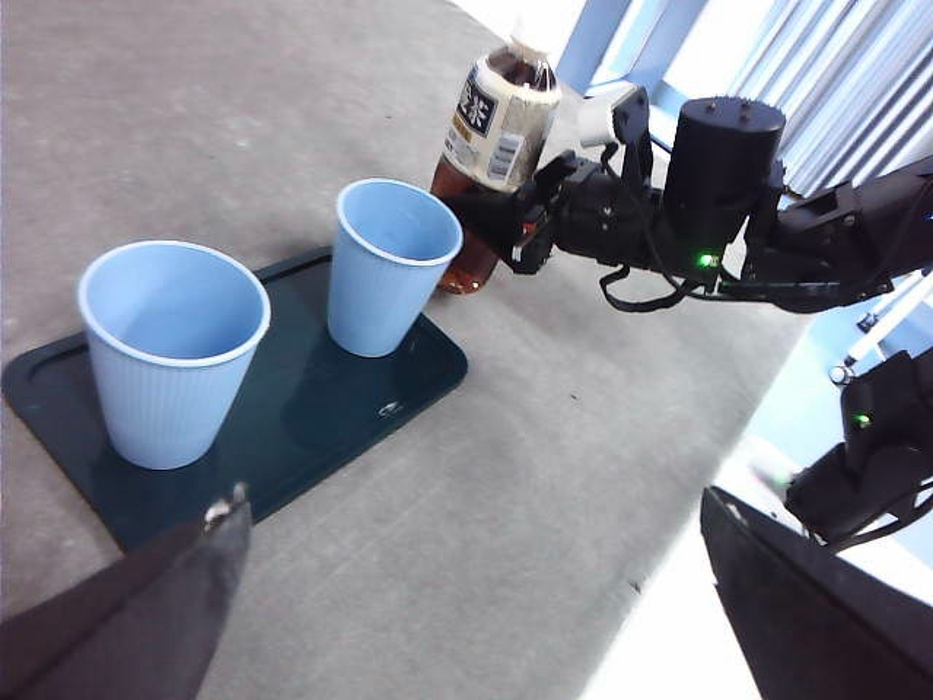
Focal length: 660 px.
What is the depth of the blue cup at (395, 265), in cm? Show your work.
Real span ≈ 12.4 cm
Endpoints: (387, 354), (403, 182)
Span in pixels = sqrt((403 - 387)^2 + (354 - 182)^2) = 173 px
Depth = focal length * real span / span in pixels = 660 * 12.4 / 173 = 47.3 cm
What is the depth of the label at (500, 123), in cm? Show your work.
Real span ≈ 7.1 cm
Endpoints: (480, 182), (514, 85)
Span in pixels = sqrt((514 - 480)^2 + (182 - 85)^2) = 103 px
Depth = focal length * real span / span in pixels = 660 * 7.1 / 103 = 45.5 cm
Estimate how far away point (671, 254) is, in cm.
45.9
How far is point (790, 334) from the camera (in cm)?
76.3
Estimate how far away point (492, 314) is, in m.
0.586
